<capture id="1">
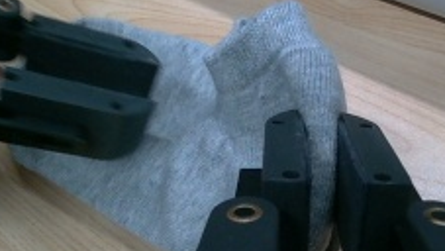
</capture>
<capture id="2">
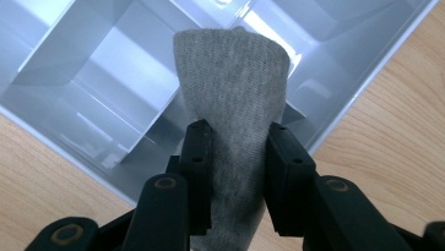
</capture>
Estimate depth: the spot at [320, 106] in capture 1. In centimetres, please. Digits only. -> 9.1
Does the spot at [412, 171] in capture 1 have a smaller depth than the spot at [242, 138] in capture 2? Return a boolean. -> false
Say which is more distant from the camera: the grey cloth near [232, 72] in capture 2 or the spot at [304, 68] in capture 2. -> spot at [304, 68] in capture 2
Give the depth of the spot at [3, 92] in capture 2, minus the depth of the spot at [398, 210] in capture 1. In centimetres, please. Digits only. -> 3.9
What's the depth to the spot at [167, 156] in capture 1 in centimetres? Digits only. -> 13.8
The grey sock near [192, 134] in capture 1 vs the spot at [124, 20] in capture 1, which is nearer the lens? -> grey sock near [192, 134] in capture 1
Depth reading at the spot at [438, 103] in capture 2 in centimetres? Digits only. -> 21.2
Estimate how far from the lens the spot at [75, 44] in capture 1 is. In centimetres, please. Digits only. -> 13.6
